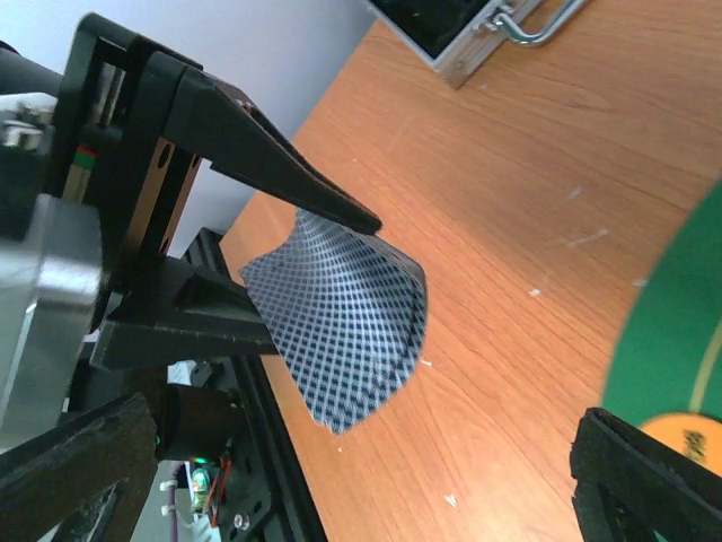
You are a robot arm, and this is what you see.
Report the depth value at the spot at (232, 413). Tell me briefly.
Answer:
Looking through the camera, the spot at (232, 413) is about 38.5 cm away.
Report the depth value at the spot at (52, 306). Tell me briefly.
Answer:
Looking through the camera, the spot at (52, 306) is about 7.4 cm away.
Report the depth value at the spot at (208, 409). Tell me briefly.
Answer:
Looking through the camera, the spot at (208, 409) is about 37.0 cm away.
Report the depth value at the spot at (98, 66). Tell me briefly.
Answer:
Looking through the camera, the spot at (98, 66) is about 11.6 cm away.
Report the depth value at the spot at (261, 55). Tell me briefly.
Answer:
Looking through the camera, the spot at (261, 55) is about 52.4 cm away.
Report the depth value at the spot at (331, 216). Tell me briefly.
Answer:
Looking through the camera, the spot at (331, 216) is about 15.0 cm away.
